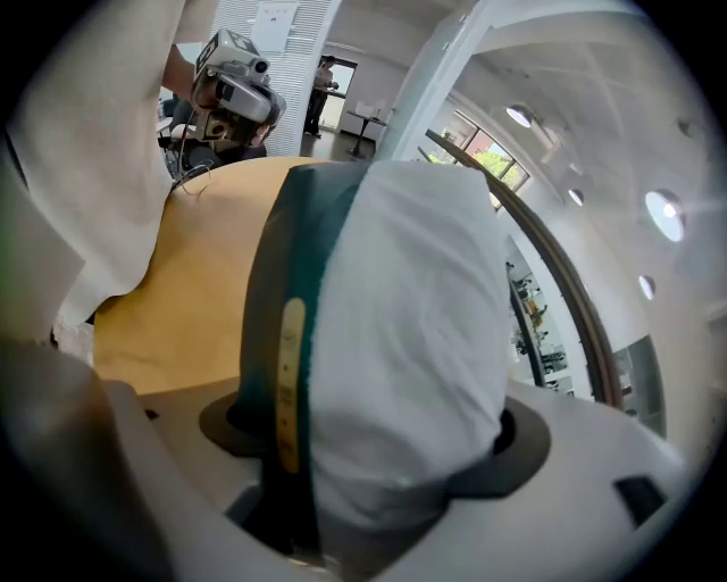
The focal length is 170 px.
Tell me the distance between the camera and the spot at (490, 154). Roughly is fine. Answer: 3.3 m.
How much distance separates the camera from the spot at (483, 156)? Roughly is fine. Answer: 3.4 m.
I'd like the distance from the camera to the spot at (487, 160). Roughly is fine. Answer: 3.4 m.
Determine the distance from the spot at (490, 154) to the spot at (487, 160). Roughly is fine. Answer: 0.2 m.
